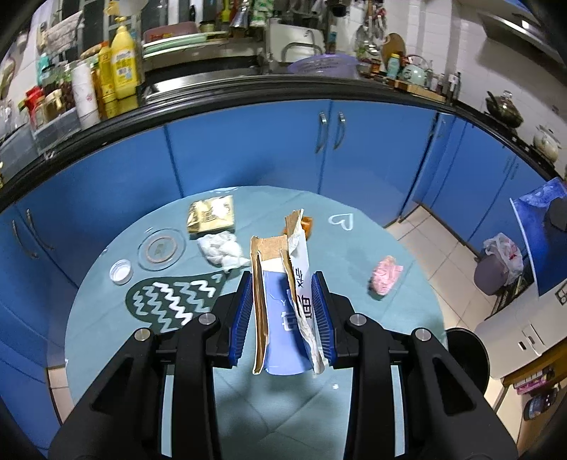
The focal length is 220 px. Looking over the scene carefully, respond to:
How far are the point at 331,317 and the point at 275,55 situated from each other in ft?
3.099

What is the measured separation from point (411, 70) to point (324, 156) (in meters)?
1.142

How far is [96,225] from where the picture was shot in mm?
322

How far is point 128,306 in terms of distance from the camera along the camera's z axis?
0.228 metres

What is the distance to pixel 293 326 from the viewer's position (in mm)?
108

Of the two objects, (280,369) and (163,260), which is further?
(163,260)

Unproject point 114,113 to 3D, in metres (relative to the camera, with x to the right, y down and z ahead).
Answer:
(-0.542, -0.372, 0.476)

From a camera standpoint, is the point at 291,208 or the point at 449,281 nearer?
the point at 291,208

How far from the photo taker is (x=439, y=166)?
1135 mm

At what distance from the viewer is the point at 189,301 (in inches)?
9.71

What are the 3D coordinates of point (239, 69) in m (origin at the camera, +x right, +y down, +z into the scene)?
(-0.173, -0.636, 0.701)

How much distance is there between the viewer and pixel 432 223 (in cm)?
127.1

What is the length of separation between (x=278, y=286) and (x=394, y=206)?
1148 millimetres

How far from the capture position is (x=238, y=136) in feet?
1.302

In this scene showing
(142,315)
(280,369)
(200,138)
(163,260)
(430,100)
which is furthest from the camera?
(430,100)

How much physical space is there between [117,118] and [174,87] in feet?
1.553

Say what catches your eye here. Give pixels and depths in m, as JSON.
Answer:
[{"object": "round teal table", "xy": [248, 407], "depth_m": 0.161}, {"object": "white bottle cap", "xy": [121, 271], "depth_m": 0.260}, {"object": "torn blue-and-white cardboard carton", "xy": [284, 301], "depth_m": 0.111}, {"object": "pink crumpled scrap", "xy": [385, 275], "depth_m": 0.259}, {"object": "crumpled white tissue", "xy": [222, 249], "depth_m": 0.276}, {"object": "gold snack packet", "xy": [212, 214], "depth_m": 0.325}]

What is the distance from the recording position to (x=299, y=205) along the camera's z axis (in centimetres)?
39.2
